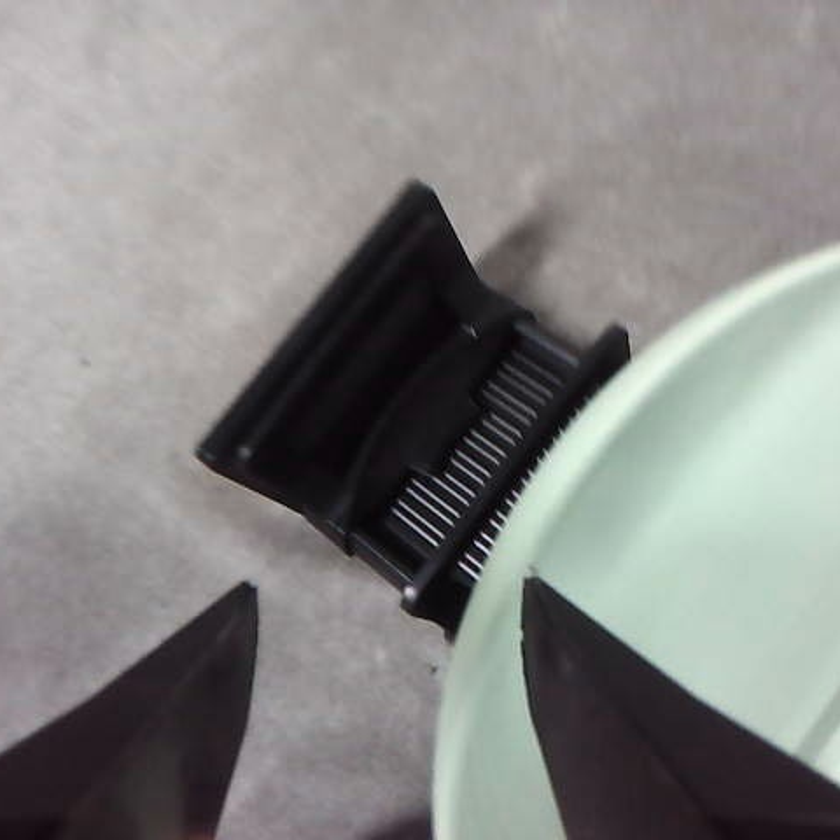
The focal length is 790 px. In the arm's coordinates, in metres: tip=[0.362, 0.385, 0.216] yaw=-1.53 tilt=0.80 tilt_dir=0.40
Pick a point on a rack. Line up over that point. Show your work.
Rack: pixel (356, 403)
Where the gripper would land: (551, 672)
Offset right in the image ≈ -0.054 m
Offset up in the image ≈ 0.086 m
Image right, in the arm's axes = (cos(yaw), sin(yaw)) = (cos(-1.53), sin(-1.53)) = (0.041, -0.999)
Image up, in the arm's axes = (-sin(yaw), cos(yaw)) = (0.999, 0.041)
Move = offset right × image right + offset up × image up = -0.054 × (0.041, -0.999) + 0.086 × (0.999, 0.041) = (0.084, 0.057) m
New position = tip + move = (0.362, 0.385) + (0.084, 0.057) = (0.446, 0.442) m
Length of the move = √(0.084² + 0.057²) = 0.102 m
Already lined up (within 0.02 m)? 0.102 ≥ 0.02, so no
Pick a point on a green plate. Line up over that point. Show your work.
Green plate: pixel (721, 527)
Where the gripper would land: (551, 672)
Offset right in the image ≈ 0.053 m
Offset up in the image ≈ 0.023 m
Image right, in the arm's axes = (cos(yaw), sin(yaw)) = (cos(-1.53), sin(-1.53)) = (0.041, -0.999)
Image up, in the arm's axes = (-sin(yaw), cos(yaw)) = (0.999, 0.041)
Move = offset right × image right + offset up × image up = 0.053 × (0.041, -0.999) + 0.023 × (0.999, 0.041) = (0.025, -0.052) m
New position = tip + move = (0.362, 0.385) + (0.025, -0.052) = (0.387, 0.333) m
Length of the move = √(0.025² + (-0.052)²) = 0.058 m
Already lined up (within 0.02 m)? 0.058 ≥ 0.02, so no
